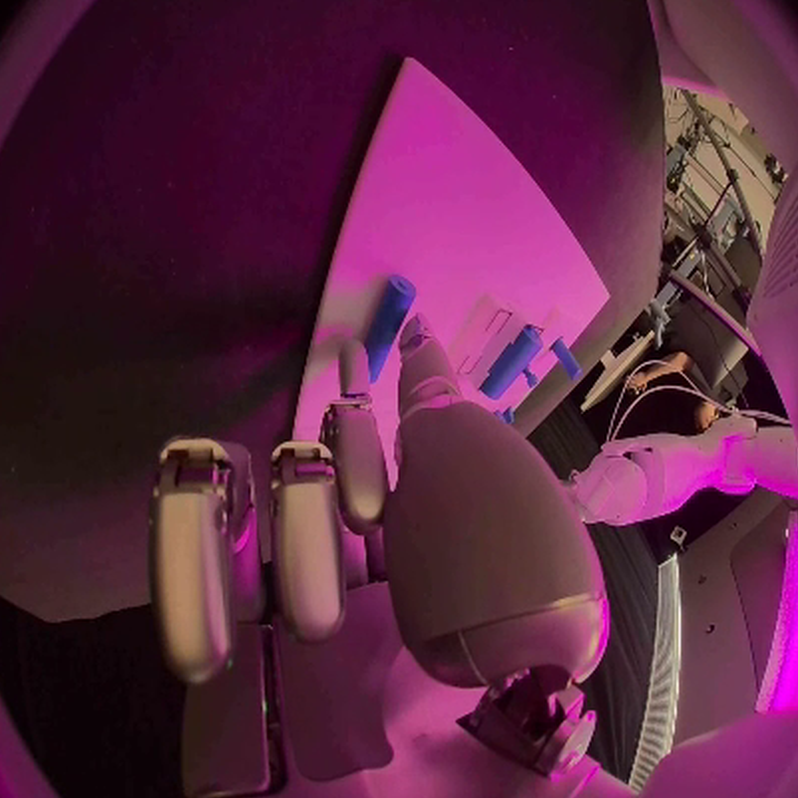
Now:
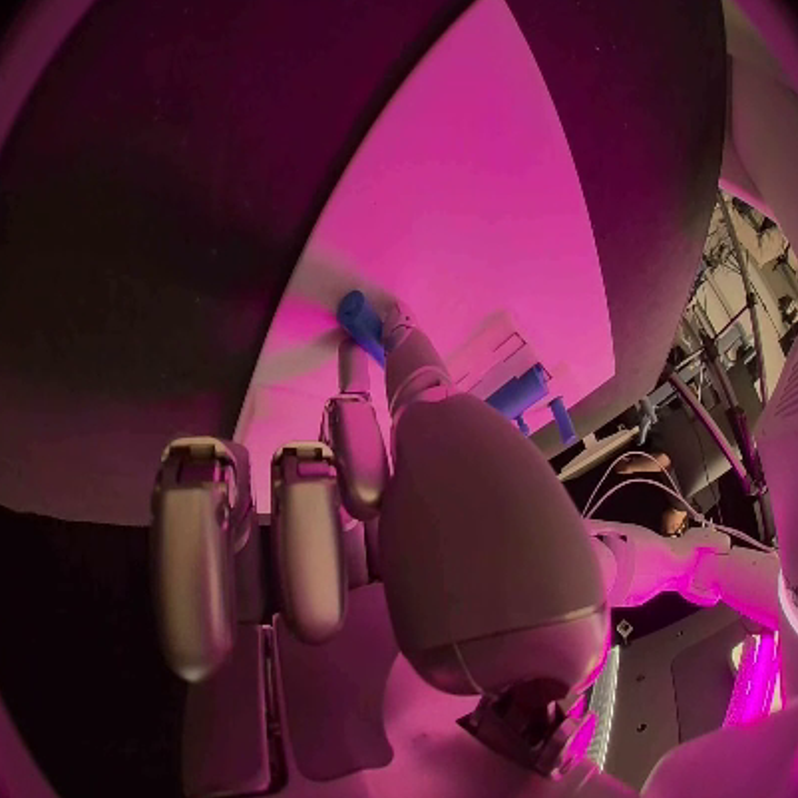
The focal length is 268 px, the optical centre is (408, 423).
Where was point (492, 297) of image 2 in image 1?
[473, 289]
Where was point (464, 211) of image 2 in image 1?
[433, 239]
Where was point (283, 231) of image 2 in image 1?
[297, 313]
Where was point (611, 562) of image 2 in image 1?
[640, 478]
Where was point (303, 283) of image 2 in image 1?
[321, 343]
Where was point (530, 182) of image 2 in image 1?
[481, 190]
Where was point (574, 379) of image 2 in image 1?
[568, 318]
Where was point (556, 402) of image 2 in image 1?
[557, 345]
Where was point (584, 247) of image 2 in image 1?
[544, 214]
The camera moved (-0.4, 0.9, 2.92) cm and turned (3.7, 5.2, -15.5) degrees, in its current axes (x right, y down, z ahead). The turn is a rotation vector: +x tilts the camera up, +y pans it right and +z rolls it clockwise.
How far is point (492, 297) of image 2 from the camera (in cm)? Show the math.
Match in image 1: (473, 289)
Lens distortion: too large to triangulate
Depth ≈ 13.4 cm
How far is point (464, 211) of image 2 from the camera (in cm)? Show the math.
Match in image 1: (433, 239)
Lens distortion: too large to triangulate
Depth ≈ 9.2 cm
